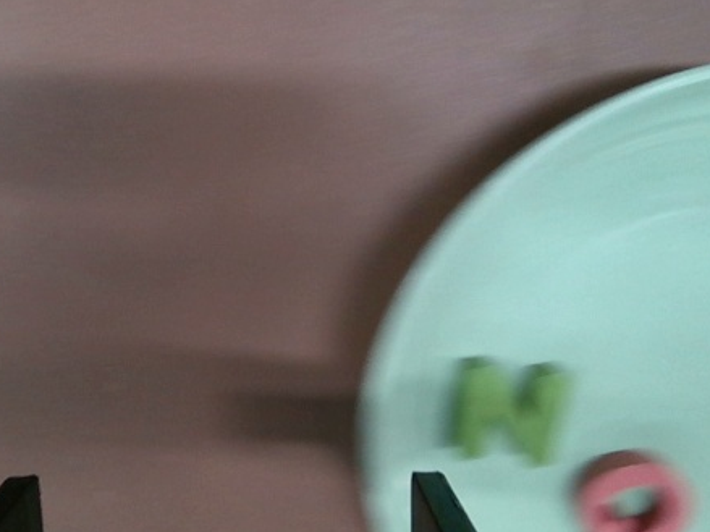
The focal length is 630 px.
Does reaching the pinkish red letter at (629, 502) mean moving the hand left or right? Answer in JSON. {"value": "right"}
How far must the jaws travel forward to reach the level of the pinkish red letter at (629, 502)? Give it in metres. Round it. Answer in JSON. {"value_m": 0.03}
